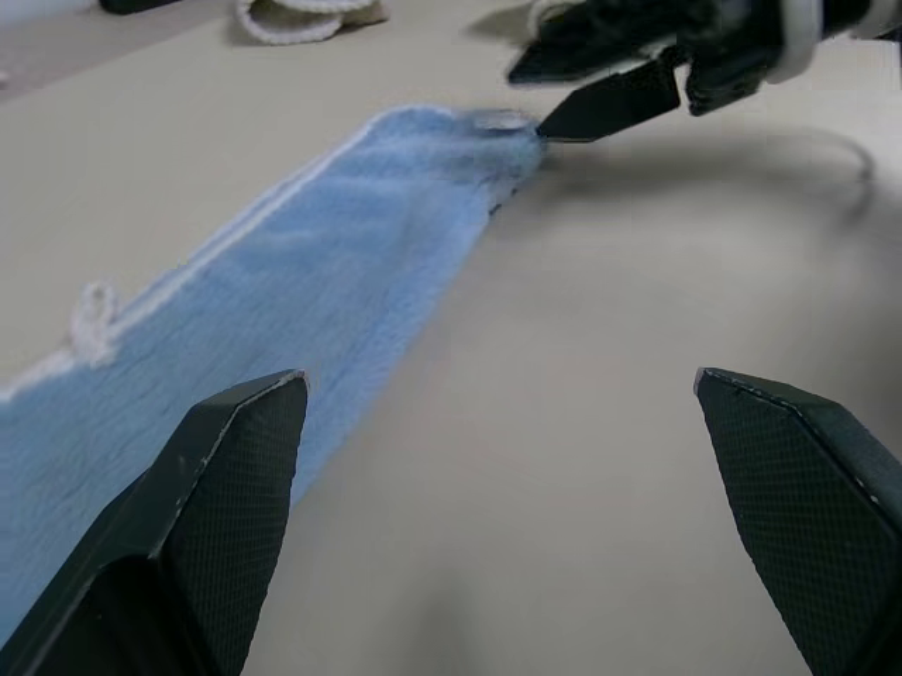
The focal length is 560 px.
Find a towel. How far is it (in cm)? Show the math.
Location: (274, 21)
Edges: (240, 22), (374, 22)
Span in pixels = 374 - 240 = 134 px
Actual span ≈ 11.7 cm
Depth = focal length · actual span / span in pixels = 560 · 11.7 / 134 = 48.9 cm
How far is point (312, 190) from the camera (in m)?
0.28
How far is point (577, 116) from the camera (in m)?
0.28
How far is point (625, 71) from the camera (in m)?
0.26
